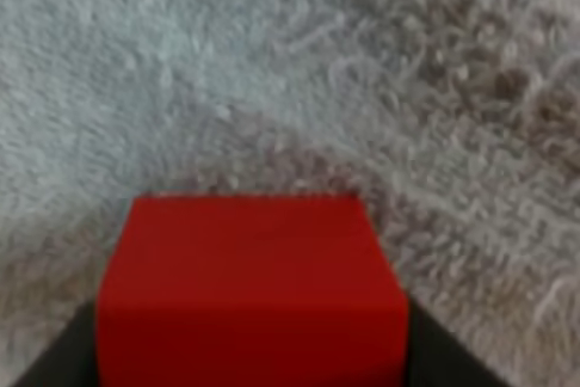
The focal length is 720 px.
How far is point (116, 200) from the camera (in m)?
0.12
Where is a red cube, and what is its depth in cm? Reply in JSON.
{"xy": [252, 314], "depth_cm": 9.6}
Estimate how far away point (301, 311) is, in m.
0.10
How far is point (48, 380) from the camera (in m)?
0.09
